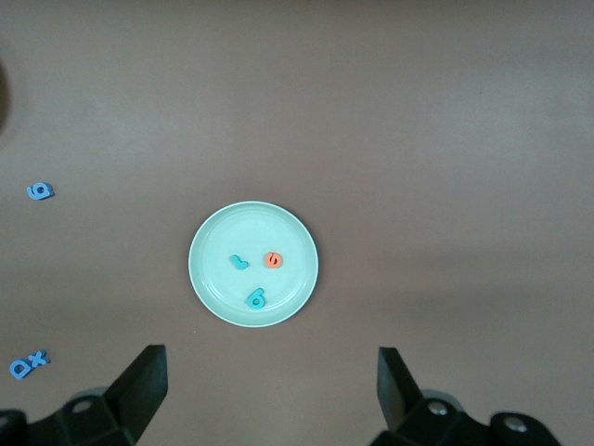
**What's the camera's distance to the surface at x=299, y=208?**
The surface at x=299, y=208 appears at a camera distance of 564 millimetres.

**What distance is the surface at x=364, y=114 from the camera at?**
In camera coordinates, the surface at x=364, y=114 has a depth of 545 millimetres.

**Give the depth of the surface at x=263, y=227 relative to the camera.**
From the viewpoint of this photo, the surface at x=263, y=227 is 561 millimetres away.

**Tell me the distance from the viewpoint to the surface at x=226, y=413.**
Looking through the camera, the surface at x=226, y=413 is about 611 millimetres away.

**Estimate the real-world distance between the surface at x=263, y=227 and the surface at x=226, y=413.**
As the crow flies, the surface at x=263, y=227 to the surface at x=226, y=413 is 330 millimetres.

